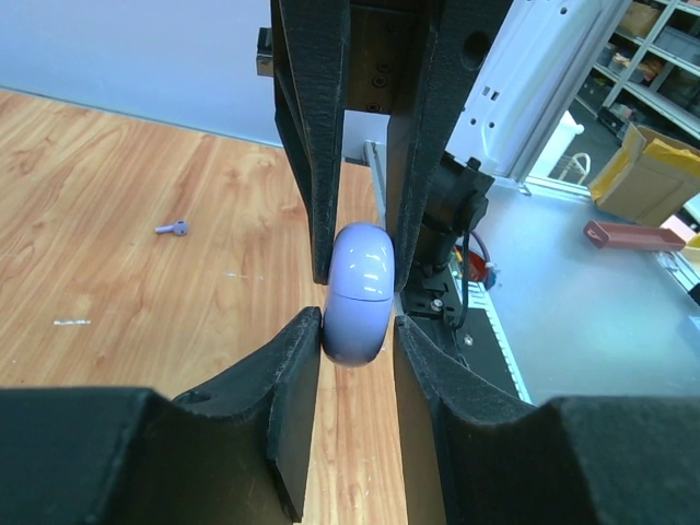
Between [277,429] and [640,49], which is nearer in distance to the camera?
[277,429]

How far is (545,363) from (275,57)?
435mm

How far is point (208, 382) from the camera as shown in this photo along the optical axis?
8.5cm

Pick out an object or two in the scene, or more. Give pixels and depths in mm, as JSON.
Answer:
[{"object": "earbud", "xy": [172, 228], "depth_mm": 459}]

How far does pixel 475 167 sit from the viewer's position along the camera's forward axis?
0.430 metres

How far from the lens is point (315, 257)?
0.141 meters

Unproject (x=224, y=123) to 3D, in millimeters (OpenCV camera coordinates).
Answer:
(-226, -245, 728)

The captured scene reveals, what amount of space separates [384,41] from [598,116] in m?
5.023

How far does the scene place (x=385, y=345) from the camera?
16.77 inches

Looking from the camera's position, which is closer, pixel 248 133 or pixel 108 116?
pixel 108 116

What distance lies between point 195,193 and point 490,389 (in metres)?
0.512

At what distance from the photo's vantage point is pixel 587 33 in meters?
0.645

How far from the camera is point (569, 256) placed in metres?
0.653

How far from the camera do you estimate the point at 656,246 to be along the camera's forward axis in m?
0.735

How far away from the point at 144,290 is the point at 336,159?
333 millimetres

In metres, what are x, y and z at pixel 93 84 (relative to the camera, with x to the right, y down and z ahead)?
(-0.419, -0.289, 0.671)

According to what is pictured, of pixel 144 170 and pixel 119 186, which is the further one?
pixel 144 170

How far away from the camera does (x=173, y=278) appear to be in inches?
16.40
